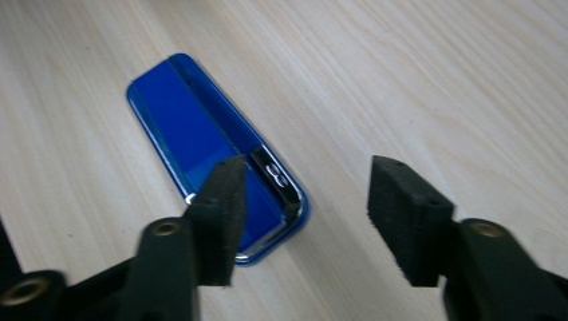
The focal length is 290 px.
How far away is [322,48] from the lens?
0.639ft

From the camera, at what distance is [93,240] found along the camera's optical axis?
0.17m

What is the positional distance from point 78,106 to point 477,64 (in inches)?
10.37

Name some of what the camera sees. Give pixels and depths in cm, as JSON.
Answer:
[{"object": "stapler", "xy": [202, 138], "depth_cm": 16.8}]

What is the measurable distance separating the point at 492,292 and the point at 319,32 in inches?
7.27

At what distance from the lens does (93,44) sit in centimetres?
20.2

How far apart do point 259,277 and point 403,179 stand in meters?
0.11

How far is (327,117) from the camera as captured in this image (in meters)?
0.18

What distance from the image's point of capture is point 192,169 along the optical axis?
0.542ft

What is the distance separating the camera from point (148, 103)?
176mm

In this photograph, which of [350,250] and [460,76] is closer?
[350,250]

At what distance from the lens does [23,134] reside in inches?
7.41

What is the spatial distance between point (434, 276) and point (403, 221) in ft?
0.05

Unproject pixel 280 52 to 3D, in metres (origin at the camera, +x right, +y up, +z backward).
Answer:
(-0.002, 0.072, -0.195)

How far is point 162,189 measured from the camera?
17.6cm

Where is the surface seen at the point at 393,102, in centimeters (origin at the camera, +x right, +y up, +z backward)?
(6.9, 3.7, -18.4)

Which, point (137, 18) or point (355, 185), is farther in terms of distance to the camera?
point (137, 18)
